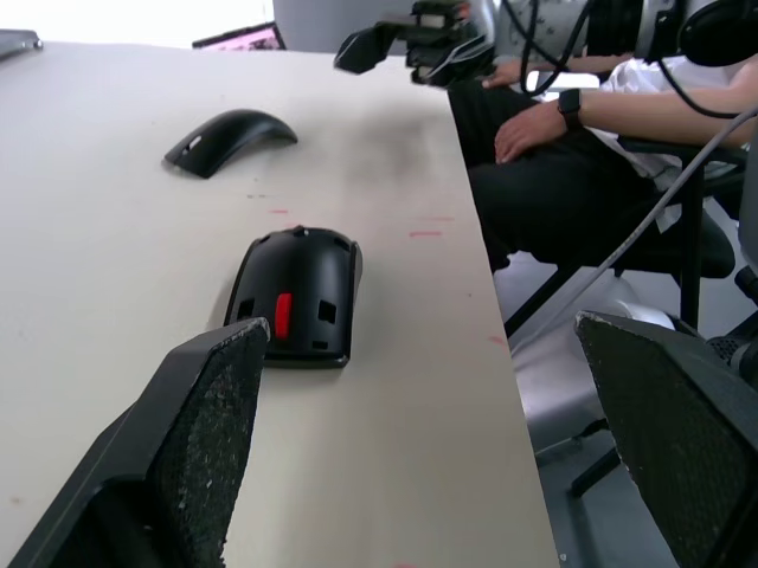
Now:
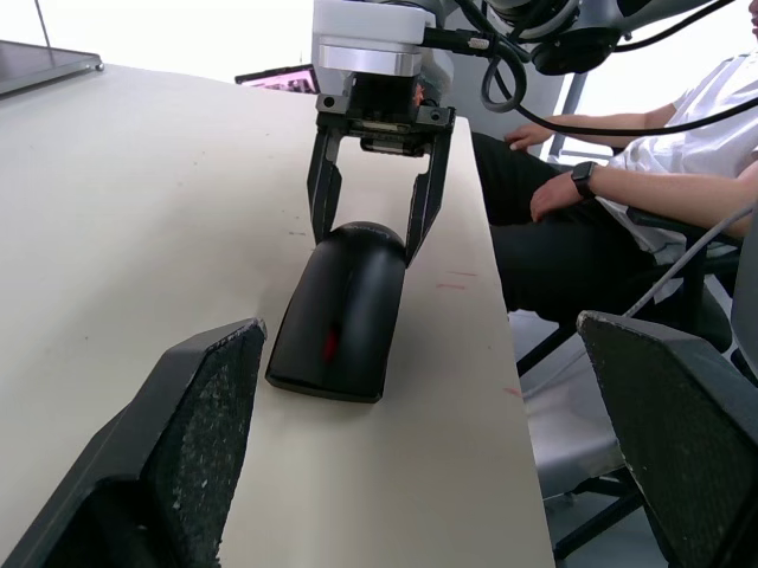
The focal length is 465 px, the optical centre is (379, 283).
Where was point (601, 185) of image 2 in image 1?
[590, 114]
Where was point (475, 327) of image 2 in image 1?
[452, 273]
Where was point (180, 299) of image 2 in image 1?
[128, 280]
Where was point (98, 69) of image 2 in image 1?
[37, 47]
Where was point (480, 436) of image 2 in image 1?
[460, 390]
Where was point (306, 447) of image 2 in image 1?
[268, 424]
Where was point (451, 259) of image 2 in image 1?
[425, 204]
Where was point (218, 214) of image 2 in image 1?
[170, 185]
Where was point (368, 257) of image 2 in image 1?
moved
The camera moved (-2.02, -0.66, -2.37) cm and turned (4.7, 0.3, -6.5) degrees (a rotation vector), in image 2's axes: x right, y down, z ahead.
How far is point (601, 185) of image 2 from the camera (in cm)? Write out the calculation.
Same point in image 1: (590, 114)
Lens distortion: small
Corrected for the turn = (590, 114) rotated by (-4.7, -0.3, 6.5) degrees = (597, 180)
Shift in y = 180 - 185 = -5 px, too small to triangulate
Depth by eye: about 89.2 cm
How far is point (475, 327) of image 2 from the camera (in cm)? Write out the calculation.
Same point in image 1: (452, 273)
Lens distortion: small
Corrected for the turn = (452, 273) rotated by (-4.7, -0.3, 6.5) degrees = (448, 319)
Shift in x = 448 - 475 = -27 px
Pixels from centre = 448 - 379 = 69 px
Depth = (focal length * move right - pixels from centre * move ahead) / shift = (465 * (-2.02) - 69 * (-2.37)) / (-27) = (-939.3 - (-163.53)) / (-27) = -775.77 / (-27) = 28.7 cm
